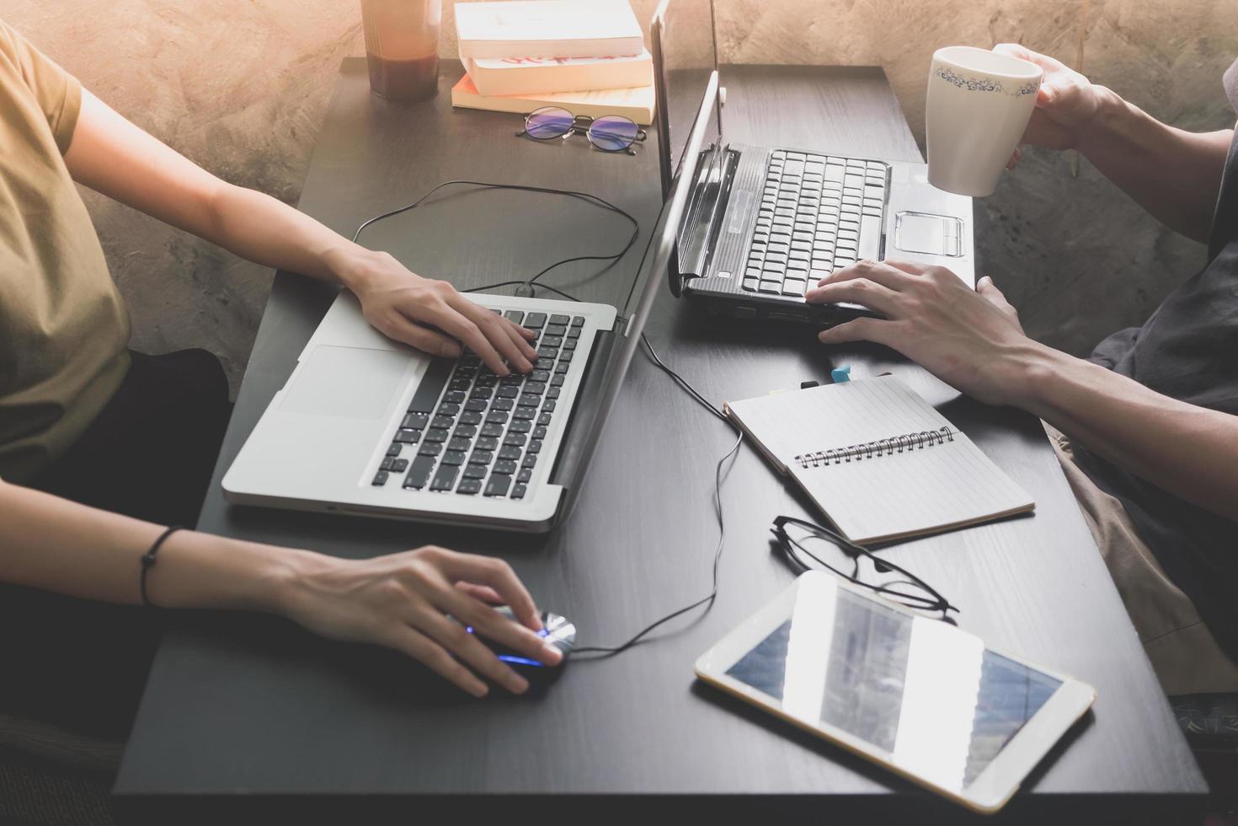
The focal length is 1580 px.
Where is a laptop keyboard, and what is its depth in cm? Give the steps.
Pixel: (483, 419)
Edge pixels: (374, 485), (582, 327)
Size in pixels = sqrt((582 - 374)^2 + (485 - 327)^2) = 261 px
Real size ≈ 18.2 cm
Distance from the camera = focal length * real size / size in pixels = 1580 * 18.2 / 261 = 110.2 cm
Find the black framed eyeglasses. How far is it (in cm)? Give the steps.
Pixel: (856, 566)
Edge pixels: (773, 527), (956, 611)
Size in pixels = sqrt((956 - 773)^2 + (611 - 527)^2) = 201 px
Real size ≈ 13.1 cm
Distance from the camera = focal length * real size / size in pixels = 1580 * 13.1 / 201 = 103.0 cm
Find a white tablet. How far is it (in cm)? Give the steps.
Pixel: (897, 690)
Edge pixels: (729, 634), (1056, 738)
Size in pixels = sqrt((1056 - 729)^2 + (738 - 634)^2) = 343 px
Real size ≈ 20.3 cm
Distance from the camera = focal length * real size / size in pixels = 1580 * 20.3 / 343 = 93.5 cm
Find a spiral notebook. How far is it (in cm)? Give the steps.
Pixel: (879, 459)
Edge pixels: (728, 405), (1030, 509)
Size in pixels = sqrt((1030 - 728)^2 + (509 - 405)^2) = 319 px
Real size ≈ 22.2 cm
Distance from the camera = focal length * real size / size in pixels = 1580 * 22.2 / 319 = 110.0 cm
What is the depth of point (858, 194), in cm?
140.9
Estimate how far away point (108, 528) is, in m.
1.016
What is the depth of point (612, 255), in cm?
134.0
